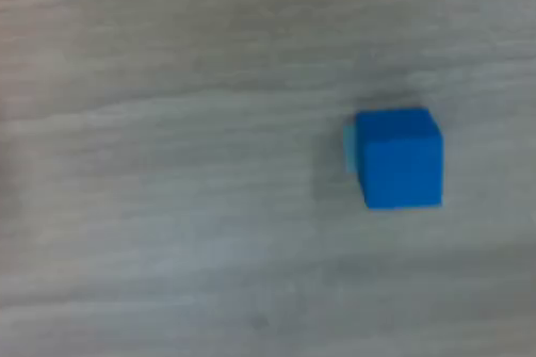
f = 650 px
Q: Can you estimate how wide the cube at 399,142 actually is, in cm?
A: 2.9 cm.
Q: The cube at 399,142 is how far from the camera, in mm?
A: 209 mm.
